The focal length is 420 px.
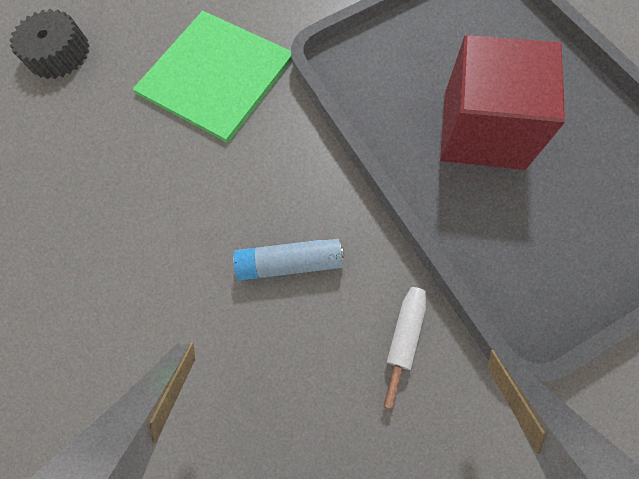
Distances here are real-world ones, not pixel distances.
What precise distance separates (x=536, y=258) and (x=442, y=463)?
100mm

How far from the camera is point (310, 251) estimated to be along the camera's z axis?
0.622 ft

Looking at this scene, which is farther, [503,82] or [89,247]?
[89,247]

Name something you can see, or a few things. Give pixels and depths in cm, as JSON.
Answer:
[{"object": "plug", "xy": [405, 339], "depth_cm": 17.8}, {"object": "gear", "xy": [49, 44], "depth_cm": 24.0}, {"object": "battery", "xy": [288, 259], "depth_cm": 18.9}, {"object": "tray", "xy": [490, 220], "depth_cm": 20.2}, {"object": "cube", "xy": [502, 101], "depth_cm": 17.5}, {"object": "tile", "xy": [214, 75], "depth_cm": 23.9}]

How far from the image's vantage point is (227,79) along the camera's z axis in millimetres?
238

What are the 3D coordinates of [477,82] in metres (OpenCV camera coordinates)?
(0.068, -0.067, 0.179)

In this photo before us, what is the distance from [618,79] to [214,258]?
23.0 centimetres

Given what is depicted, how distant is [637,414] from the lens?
173 mm

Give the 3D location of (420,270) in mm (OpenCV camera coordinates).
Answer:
(48, 15, 198)

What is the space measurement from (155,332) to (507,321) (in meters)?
0.16

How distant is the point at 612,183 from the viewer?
20.5 centimetres

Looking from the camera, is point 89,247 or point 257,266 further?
point 89,247

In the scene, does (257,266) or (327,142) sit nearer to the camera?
(257,266)

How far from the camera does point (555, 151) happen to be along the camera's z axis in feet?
0.70

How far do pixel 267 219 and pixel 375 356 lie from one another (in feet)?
0.28

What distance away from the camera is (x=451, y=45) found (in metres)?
0.24

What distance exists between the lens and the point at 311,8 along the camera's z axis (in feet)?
0.84

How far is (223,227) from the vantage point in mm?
212
